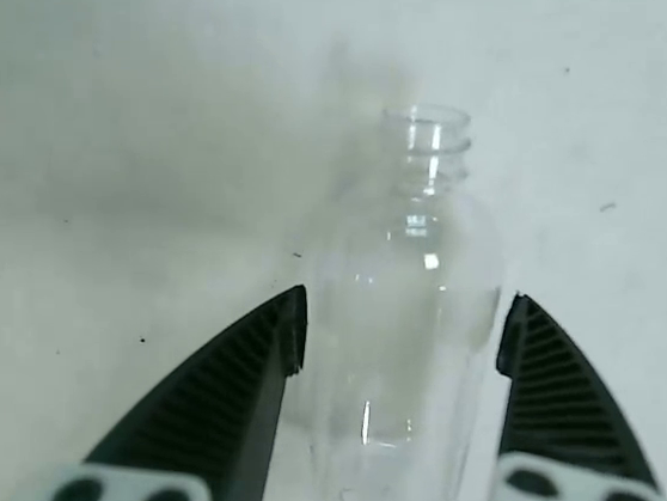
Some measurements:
1. Report the depth value at the surface at <655, 17>. Answer in centimeters. No need to be exact.
12 cm
2. Based on this photo, what's the distance between the surface at <252, 224> and the surface at <655, 17>, in centimeters? No need to be exact.
11 cm
3. Need to know if the surface at <129, 492> is further from the camera than the surface at <252, 224>.
No
4. Which is further off, the surface at <2, 84> or the surface at <53, 337>?
The surface at <53, 337>
5. The surface at <311, 26> is how far from the camera, in centimeters? No need to be exact.
13 cm
